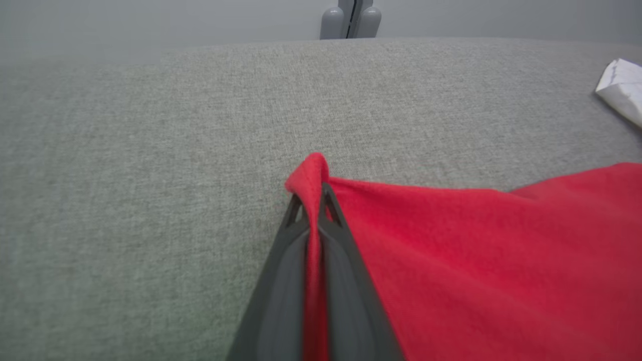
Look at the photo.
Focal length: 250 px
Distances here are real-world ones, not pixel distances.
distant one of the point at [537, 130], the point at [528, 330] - the point at [537, 130]
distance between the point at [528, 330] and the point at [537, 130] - 12.5 centimeters
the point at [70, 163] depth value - 12.2 centimeters
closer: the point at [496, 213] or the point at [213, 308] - the point at [213, 308]
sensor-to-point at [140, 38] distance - 40.6 centimeters
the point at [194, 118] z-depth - 14.1 centimeters
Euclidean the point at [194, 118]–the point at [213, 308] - 10.1 centimeters
